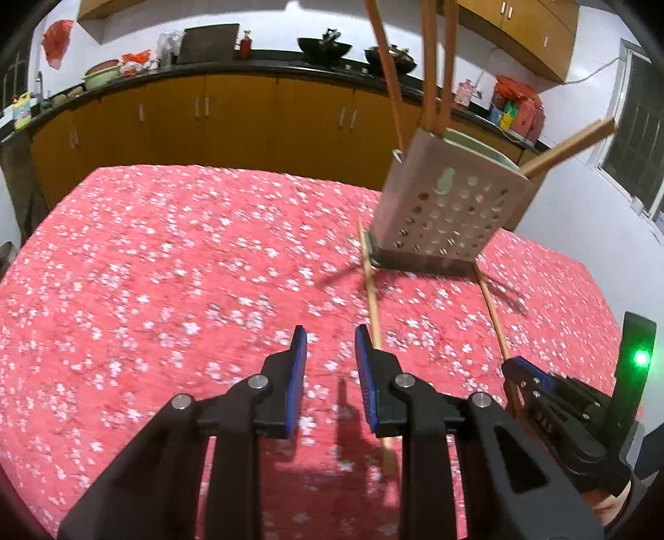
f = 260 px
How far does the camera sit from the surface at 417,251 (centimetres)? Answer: 25 centimetres.
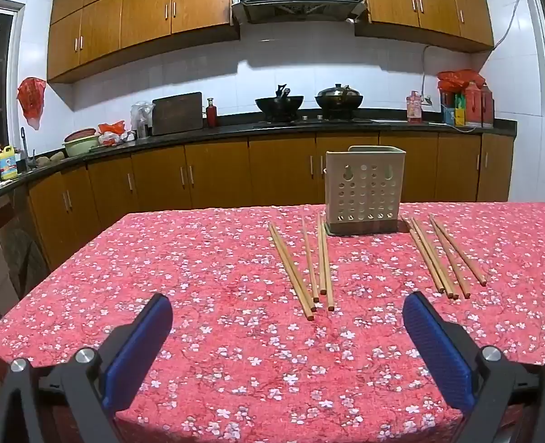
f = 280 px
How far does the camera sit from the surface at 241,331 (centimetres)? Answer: 28 centimetres.
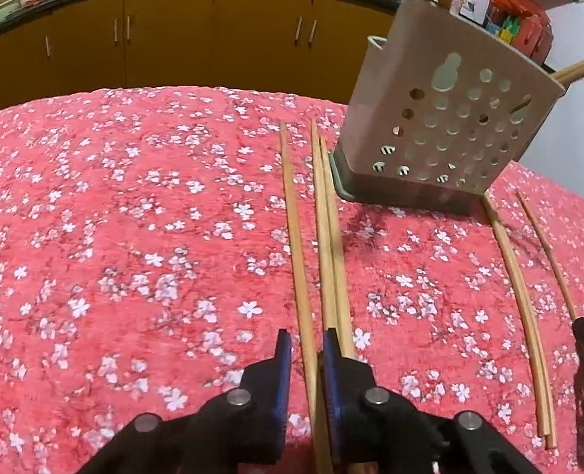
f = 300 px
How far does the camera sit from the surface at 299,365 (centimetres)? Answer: 13 centimetres.
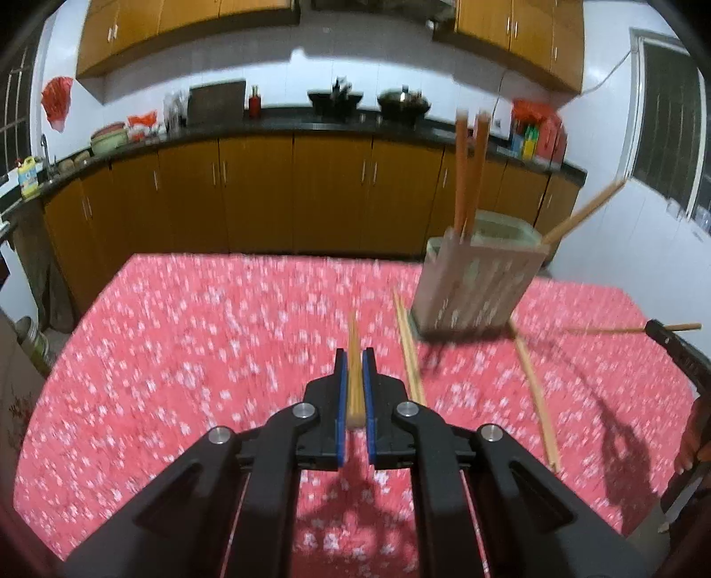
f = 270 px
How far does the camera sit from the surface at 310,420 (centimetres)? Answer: 7 centimetres.
